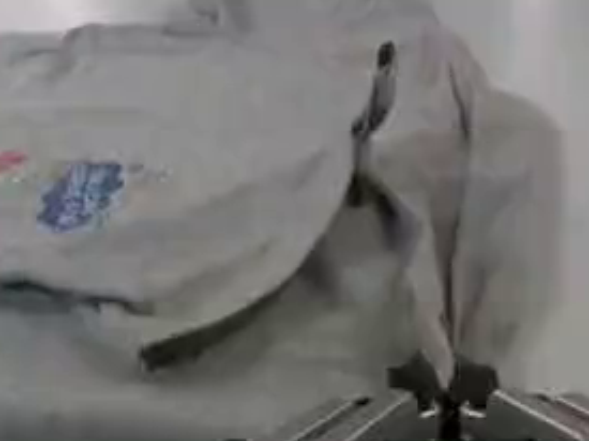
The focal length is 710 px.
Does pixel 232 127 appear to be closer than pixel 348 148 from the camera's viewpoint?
No

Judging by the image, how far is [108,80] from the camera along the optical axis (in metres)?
0.456

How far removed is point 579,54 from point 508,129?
109 mm

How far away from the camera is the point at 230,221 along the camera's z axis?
1.008ft

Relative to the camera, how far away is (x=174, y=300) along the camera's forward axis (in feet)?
0.846

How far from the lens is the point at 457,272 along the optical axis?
0.845 feet

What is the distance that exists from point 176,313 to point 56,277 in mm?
57

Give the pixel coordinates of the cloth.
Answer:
[440, 281]

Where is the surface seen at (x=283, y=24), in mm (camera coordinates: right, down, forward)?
(-6, -132, 491)

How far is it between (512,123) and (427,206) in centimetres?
10.6

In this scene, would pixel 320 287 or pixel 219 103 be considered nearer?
pixel 320 287

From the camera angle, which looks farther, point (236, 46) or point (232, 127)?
point (236, 46)

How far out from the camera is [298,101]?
39.3 centimetres

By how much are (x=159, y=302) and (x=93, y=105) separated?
0.672 feet

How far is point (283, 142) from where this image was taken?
14.00 inches

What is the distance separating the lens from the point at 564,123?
0.352m

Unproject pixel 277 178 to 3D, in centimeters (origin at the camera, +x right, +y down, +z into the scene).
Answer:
(-0.7, -1.9, 32.7)

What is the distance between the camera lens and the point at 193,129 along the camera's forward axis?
0.387 metres
